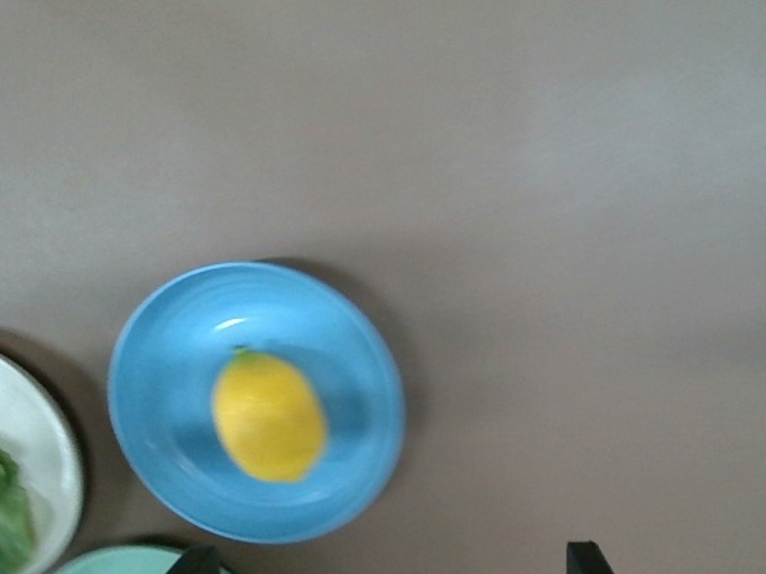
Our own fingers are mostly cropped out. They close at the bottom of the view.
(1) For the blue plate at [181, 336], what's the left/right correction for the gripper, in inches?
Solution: Approximately 6.3 in to the left.
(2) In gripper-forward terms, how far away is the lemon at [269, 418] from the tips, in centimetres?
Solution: The lemon at [269, 418]: 18.8 cm.
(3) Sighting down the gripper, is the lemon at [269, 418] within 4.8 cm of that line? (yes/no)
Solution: no
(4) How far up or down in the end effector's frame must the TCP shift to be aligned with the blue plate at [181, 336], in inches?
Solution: The gripper should go 1.3 in up.
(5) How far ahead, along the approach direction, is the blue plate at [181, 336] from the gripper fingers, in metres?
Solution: Looks like 0.244 m.
